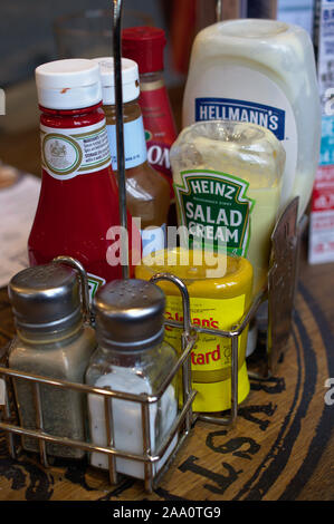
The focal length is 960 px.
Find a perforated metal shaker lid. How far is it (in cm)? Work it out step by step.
Pixel: (46, 298)
Edge pixels: (10, 300), (79, 296)
Span in pixels = sqrt((79 - 10)^2 + (300 - 296)^2) = 69 px
Real span: about 3.7 cm
Distance from the camera = focal length * real span / span in pixels = 960 * 3.7 / 69 = 51.5 cm
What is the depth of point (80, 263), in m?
0.565
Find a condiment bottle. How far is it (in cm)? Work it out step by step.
Pixel: (75, 171)
Edge pixels: (68, 59), (91, 298)
Span in pixels = sqrt((91 - 68)^2 + (298 - 59)^2) = 240 px
Real span: about 14.0 cm
Distance from the camera = focal length * real span / span in pixels = 960 * 14.0 / 240 = 56.0 cm
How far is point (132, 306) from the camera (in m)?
0.497
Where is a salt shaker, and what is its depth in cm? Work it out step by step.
Pixel: (131, 371)
Edge pixels: (131, 280), (133, 476)
Span in pixels = sqrt((133 - 131)^2 + (476 - 280)^2) = 196 px
Real span: about 10.5 cm
Distance from the camera = focal length * real span / span in pixels = 960 * 10.5 / 196 = 51.4 cm
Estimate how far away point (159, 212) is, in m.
0.642
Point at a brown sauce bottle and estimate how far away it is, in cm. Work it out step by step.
Pixel: (135, 154)
Edge pixels: (111, 58), (158, 248)
Span in pixels = sqrt((158 - 111)^2 + (248 - 58)^2) = 196 px
Real span: about 12.8 cm
Distance from the camera = focal length * real span / span in pixels = 960 * 12.8 / 196 = 62.7 cm
